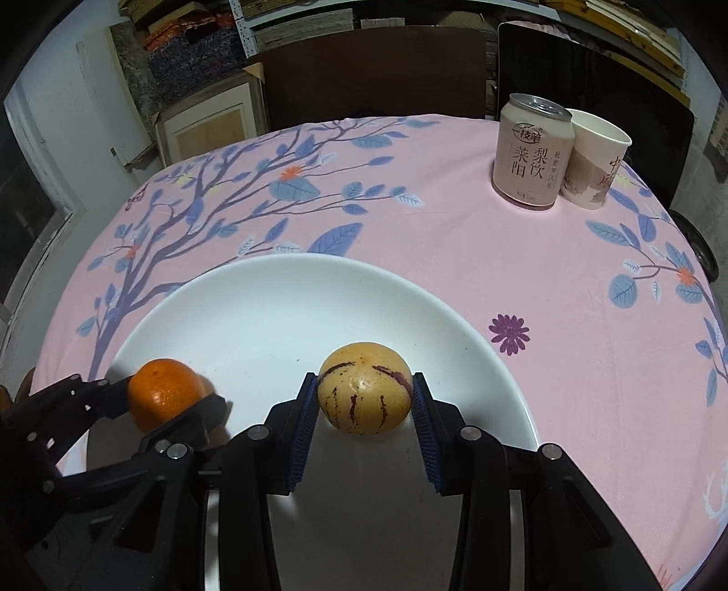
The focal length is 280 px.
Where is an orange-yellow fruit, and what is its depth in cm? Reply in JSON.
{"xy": [365, 382], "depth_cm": 10.3}
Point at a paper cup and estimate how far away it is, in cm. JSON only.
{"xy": [587, 185], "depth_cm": 17.7}
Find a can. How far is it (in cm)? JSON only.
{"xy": [534, 146], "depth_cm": 15.5}
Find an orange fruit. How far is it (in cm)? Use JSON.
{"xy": [165, 386], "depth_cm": 11.0}
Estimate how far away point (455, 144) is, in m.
0.262
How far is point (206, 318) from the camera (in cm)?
15.7
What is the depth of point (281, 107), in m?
0.862
